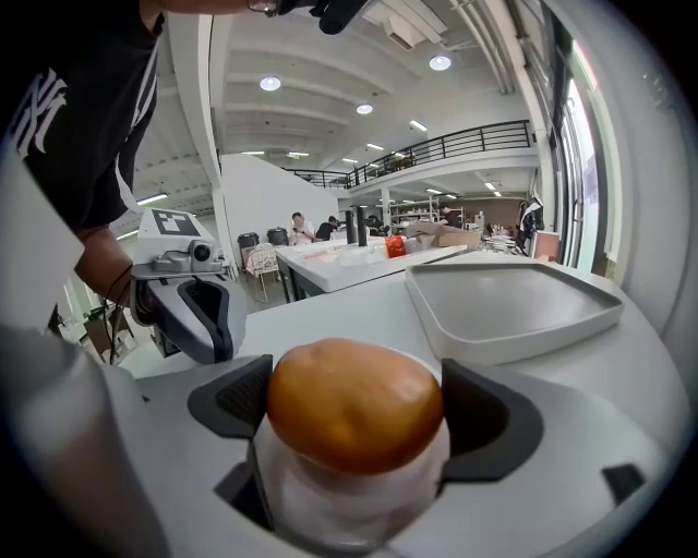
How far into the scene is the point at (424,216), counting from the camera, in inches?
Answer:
Roughly 203.8 inches from the viewpoint.
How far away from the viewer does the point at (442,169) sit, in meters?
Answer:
Somewhere near 3.951 meters.
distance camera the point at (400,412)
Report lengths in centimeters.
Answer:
It's 6.1 centimeters away.
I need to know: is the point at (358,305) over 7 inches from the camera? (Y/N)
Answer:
Y
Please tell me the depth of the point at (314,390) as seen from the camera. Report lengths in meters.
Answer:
Maybe 0.071 meters.
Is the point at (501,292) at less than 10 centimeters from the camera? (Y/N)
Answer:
N
